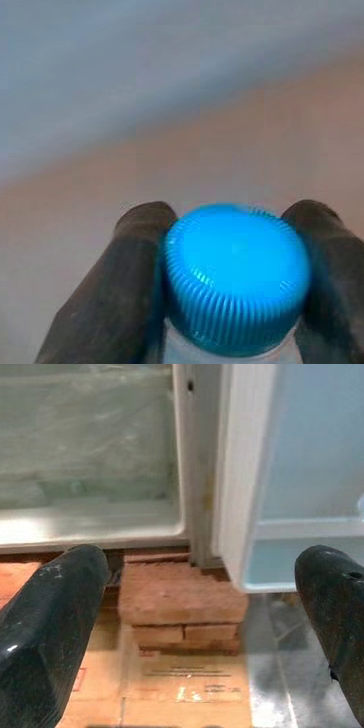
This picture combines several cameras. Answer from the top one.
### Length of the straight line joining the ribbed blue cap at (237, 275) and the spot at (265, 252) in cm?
0.8 cm

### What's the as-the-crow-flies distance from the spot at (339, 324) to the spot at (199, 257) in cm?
2.6 cm

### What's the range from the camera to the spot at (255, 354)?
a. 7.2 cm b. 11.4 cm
a

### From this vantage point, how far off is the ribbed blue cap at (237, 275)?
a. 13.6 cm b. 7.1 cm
b

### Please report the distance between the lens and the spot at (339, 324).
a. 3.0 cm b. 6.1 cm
b

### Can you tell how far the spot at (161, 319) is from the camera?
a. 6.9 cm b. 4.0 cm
a

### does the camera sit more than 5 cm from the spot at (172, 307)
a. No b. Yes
b

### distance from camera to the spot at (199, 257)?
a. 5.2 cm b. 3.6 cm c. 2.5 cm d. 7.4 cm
d

